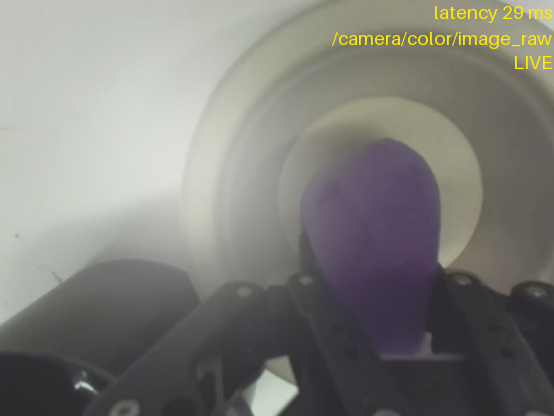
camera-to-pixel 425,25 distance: 14.4 centimetres
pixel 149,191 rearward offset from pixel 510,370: 11.5 centimetres
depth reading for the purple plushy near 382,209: 13.3 centimetres
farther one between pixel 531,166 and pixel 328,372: pixel 531,166
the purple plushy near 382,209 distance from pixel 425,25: 6.6 centimetres
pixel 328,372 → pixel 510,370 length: 3.5 centimetres
